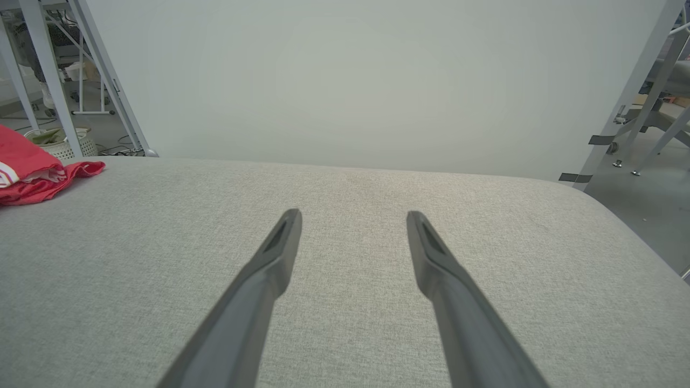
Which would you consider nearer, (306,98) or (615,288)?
(615,288)

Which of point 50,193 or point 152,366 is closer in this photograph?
point 152,366

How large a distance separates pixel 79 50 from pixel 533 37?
9.052ft

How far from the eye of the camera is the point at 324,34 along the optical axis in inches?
20.69

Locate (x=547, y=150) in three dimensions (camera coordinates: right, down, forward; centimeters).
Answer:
(44.0, -9.4, 56.1)

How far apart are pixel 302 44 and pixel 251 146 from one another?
30.3cm

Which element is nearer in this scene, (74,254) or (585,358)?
(585,358)

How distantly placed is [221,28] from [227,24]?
1.8cm

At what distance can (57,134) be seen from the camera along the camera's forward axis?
1.188m

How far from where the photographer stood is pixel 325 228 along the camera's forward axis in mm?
318

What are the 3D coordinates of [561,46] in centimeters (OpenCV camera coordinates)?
(38.8, -26.4, 45.2)

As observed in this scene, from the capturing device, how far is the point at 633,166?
48.70 inches

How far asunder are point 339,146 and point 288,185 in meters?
0.290

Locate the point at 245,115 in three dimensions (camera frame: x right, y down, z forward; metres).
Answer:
(-0.253, -0.202, 0.670)

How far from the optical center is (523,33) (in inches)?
17.86

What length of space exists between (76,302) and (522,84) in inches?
28.63

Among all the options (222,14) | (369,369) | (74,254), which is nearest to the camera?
(369,369)

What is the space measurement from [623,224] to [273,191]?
1.647 feet

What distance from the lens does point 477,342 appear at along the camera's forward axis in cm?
5.7

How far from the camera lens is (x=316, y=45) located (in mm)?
541

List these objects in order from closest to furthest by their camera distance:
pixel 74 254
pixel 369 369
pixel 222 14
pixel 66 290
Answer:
pixel 369 369
pixel 66 290
pixel 74 254
pixel 222 14

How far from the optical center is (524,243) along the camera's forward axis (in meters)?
0.302

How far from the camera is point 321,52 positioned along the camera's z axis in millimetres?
546
